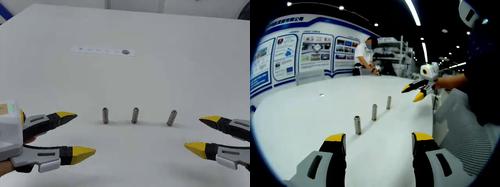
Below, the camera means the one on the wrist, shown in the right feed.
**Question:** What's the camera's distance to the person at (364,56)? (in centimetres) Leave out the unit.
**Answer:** 140.2

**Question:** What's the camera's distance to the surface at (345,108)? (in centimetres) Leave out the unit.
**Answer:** 33.7

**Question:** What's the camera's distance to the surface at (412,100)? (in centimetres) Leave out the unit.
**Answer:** 48.1

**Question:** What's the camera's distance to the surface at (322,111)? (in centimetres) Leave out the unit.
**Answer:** 28.5

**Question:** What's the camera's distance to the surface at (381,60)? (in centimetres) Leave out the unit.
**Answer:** 269.6

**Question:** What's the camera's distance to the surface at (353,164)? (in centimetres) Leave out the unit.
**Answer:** 12.0

